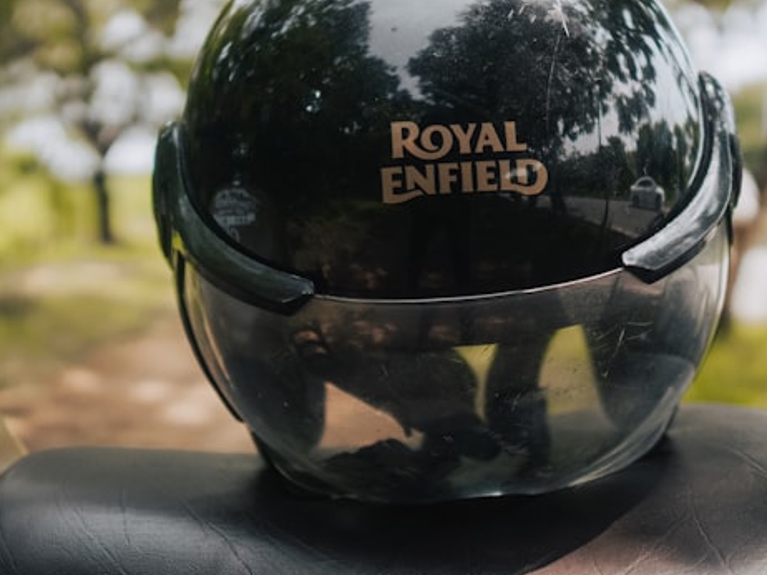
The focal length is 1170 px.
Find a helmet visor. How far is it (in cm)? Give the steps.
Position in the image: (462, 379)
Edge pixels: (223, 394), (701, 359)
Apparent size = √((701 − 223)² + (394 − 359)²) = 479 px
True size ≈ 20.7 cm
Depth = focal length × true size ÷ apparent size = 1170 × 20.7 ÷ 479 = 50.6 cm
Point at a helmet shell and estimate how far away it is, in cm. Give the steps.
Position in the image: (440, 107)
Edge pixels: (186, 117), (699, 97)
Apparent size = √((699 − 186)² + (117 − 97)²) = 513 px
True size ≈ 22.2 cm
Depth = focal length × true size ÷ apparent size = 1170 × 22.2 ÷ 513 = 50.6 cm
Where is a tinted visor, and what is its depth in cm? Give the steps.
Position in the image: (299, 288)
Edge pixels: (160, 238), (737, 193)
Apparent size = √((737 − 160)² + (238 − 193)²) = 579 px
True size ≈ 26.1 cm
Depth = focal length × true size ÷ apparent size = 1170 × 26.1 ÷ 579 = 52.7 cm
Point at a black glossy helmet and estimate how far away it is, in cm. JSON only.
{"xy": [449, 206], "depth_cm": 48.3}
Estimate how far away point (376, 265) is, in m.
0.49
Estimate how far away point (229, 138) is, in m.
0.52
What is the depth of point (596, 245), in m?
0.50
